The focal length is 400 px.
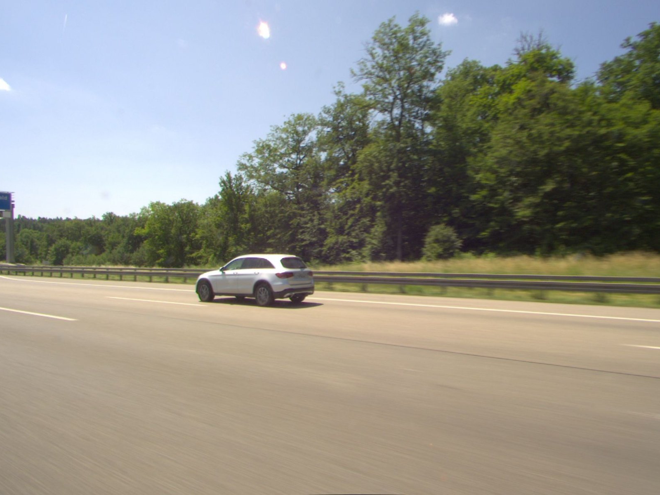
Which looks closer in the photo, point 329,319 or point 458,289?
point 329,319

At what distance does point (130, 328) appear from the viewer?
925cm

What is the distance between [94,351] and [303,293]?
6232 mm

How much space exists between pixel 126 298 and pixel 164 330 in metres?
8.50

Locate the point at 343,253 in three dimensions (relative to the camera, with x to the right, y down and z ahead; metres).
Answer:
(1.72, 0.74, 50.69)

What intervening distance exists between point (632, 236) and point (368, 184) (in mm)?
23027

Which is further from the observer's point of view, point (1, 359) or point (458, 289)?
point (458, 289)

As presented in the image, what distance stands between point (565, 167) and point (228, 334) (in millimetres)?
28765

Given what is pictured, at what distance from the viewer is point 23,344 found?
7.63m

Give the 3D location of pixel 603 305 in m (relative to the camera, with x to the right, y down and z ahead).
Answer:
(9.58, 1.94, 13.62)

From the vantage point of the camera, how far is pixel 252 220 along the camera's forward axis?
72452 millimetres

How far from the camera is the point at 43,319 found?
36.5 feet

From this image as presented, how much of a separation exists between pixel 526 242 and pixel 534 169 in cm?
548

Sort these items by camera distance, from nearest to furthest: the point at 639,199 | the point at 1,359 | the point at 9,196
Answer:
the point at 1,359
the point at 639,199
the point at 9,196

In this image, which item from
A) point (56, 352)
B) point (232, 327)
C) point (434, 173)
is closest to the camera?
point (56, 352)

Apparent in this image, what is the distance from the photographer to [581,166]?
27.6 m

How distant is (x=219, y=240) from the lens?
7525cm

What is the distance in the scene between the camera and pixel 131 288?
21.9m

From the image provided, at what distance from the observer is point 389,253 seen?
41686 millimetres

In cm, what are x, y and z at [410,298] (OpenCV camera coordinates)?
(324, 198, 1606)

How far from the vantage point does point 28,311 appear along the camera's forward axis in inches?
490

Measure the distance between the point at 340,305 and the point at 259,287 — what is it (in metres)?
2.70

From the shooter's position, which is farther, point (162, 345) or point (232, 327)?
point (232, 327)
